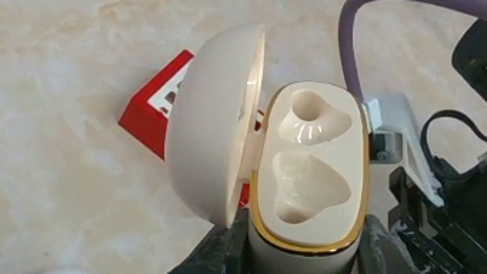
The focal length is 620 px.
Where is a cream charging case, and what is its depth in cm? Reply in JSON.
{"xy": [300, 157], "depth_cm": 11.9}
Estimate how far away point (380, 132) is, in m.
0.345
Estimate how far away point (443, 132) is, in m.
0.586
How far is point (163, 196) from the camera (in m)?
0.401
